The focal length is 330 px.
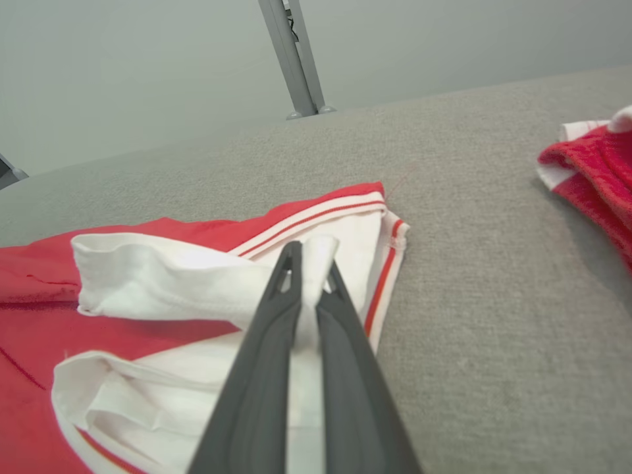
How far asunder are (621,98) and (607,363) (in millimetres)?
219

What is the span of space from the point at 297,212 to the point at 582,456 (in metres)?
0.146

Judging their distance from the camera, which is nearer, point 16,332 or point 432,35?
point 16,332

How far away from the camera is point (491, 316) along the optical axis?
0.436ft

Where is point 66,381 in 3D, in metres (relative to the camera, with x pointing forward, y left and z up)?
(0.130, 0.105, -0.061)

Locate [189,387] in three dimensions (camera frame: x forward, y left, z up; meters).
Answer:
(0.130, 0.052, -0.061)

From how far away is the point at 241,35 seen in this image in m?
0.563

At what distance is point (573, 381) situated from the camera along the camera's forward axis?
0.111 meters

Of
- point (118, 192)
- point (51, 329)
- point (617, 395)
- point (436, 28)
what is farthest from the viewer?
point (436, 28)

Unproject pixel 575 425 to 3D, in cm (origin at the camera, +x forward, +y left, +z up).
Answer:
(10.3, -8.5, -6.2)

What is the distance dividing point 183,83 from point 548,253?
715mm

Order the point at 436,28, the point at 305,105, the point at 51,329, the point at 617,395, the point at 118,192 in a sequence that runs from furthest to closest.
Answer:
the point at 305,105, the point at 436,28, the point at 118,192, the point at 51,329, the point at 617,395

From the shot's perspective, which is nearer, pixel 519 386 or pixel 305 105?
pixel 519 386

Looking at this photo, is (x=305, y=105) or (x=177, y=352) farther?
(x=305, y=105)

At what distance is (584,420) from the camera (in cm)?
10.3

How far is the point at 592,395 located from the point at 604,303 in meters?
0.039

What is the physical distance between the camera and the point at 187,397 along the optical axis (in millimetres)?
128

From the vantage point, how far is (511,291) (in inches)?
5.43

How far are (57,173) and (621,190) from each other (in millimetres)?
611

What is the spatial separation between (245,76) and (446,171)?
542 mm

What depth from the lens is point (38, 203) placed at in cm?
37.5

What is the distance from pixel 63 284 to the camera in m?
0.186

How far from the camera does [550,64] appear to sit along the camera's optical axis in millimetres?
490
